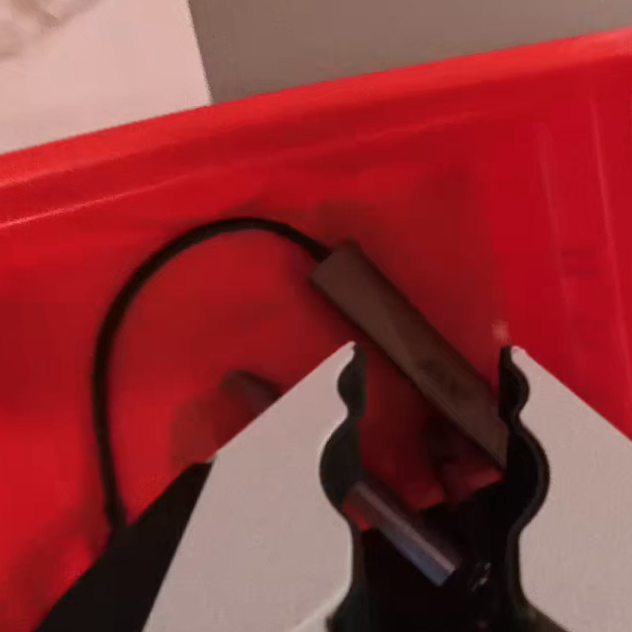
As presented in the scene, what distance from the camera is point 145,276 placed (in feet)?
0.705

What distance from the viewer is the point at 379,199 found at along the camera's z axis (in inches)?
8.55

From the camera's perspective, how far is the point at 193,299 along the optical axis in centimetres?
22.0

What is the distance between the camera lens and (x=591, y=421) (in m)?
0.094

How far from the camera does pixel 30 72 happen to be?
0.208m

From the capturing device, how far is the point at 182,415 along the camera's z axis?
0.739 feet
